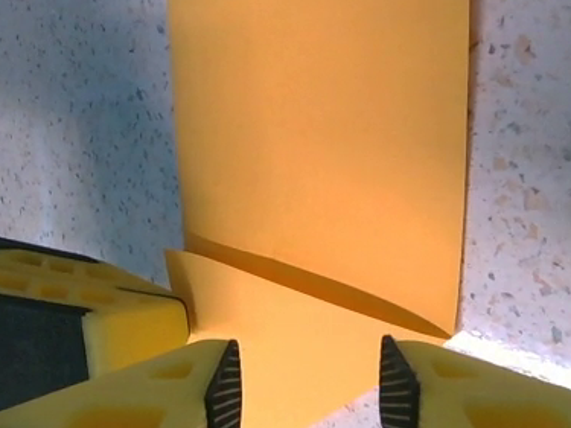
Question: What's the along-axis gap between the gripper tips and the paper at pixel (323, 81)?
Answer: 7.5 cm

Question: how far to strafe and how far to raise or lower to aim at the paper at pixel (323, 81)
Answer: right 0.4 cm / up 2.0 cm

